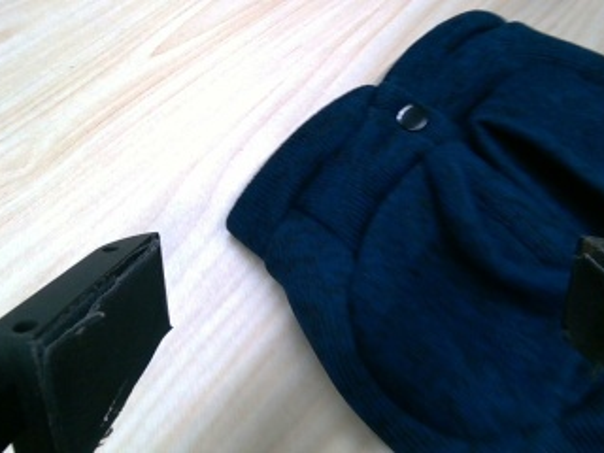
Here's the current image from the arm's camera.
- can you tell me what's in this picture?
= a piece of dark blue fabric with a shiny round snap lies on a light wood-grain surface, with black gripper fingers at the left and right edges.
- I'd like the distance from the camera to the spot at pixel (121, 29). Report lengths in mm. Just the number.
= 208
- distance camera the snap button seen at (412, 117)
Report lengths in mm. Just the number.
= 165
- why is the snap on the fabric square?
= it isn't, it's round
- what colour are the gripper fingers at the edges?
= black
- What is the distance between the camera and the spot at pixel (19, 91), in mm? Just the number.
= 191
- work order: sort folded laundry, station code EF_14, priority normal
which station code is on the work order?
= the station code is EF_14.
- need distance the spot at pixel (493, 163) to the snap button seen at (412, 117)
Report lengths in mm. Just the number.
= 37
